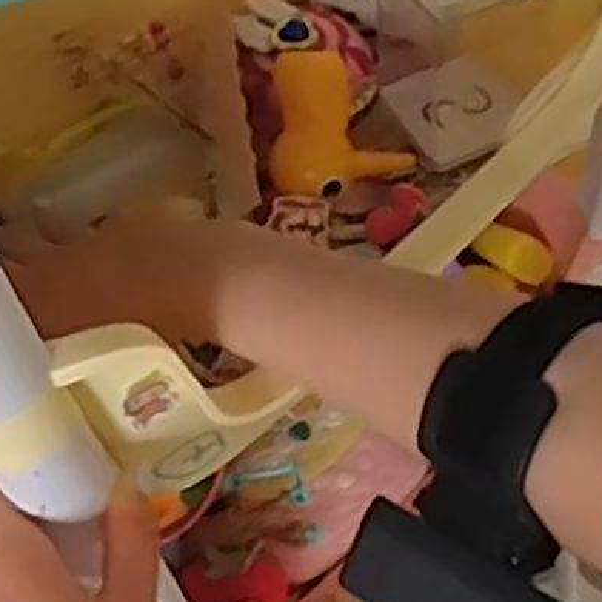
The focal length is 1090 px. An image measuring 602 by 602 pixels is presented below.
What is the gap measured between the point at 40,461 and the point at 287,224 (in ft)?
0.754

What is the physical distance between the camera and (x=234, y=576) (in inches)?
23.68

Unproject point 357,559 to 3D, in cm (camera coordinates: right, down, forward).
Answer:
(1.7, 7.7, 33.6)

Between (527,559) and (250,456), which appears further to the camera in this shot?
(250,456)

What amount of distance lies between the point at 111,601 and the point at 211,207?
26.6cm

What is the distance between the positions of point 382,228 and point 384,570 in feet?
0.751

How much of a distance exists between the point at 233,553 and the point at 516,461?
0.342 m

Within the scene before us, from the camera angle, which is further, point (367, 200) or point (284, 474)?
point (284, 474)

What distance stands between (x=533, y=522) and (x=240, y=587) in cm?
31.3

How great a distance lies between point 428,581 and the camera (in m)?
0.328

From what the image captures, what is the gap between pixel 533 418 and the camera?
0.304 meters

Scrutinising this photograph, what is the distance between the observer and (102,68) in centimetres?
58.2

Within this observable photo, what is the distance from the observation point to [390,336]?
34.0 cm

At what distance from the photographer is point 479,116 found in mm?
568

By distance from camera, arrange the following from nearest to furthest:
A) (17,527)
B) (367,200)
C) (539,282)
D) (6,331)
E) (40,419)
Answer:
(6,331) → (40,419) → (17,527) → (367,200) → (539,282)

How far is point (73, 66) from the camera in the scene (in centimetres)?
57.9

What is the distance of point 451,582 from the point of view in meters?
0.326

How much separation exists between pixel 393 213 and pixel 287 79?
0.087 m

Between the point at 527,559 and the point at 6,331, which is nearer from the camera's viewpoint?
the point at 6,331

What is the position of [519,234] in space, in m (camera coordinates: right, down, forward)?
(0.141, -0.043, 0.701)

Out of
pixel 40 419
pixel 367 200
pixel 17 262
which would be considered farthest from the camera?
pixel 367 200

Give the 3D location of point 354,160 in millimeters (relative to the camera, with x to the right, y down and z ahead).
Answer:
(27, -71, 551)

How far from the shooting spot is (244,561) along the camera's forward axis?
612 mm
